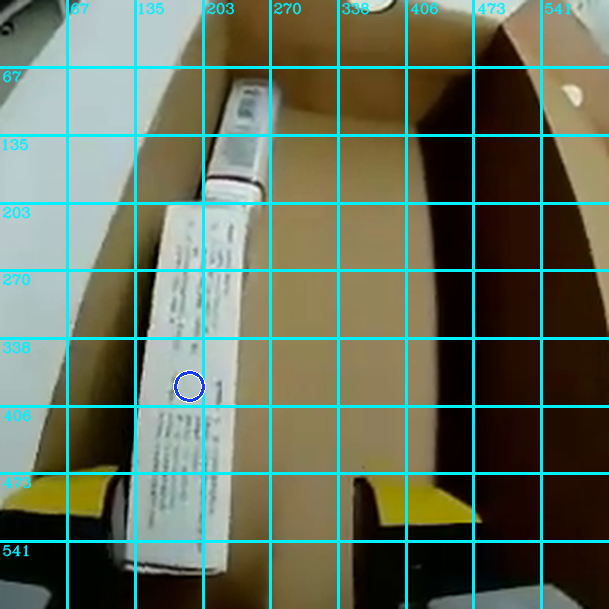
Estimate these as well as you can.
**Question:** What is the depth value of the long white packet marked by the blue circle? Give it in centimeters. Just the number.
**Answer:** 13.1

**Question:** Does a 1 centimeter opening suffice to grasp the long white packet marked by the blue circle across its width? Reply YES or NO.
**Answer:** NO.

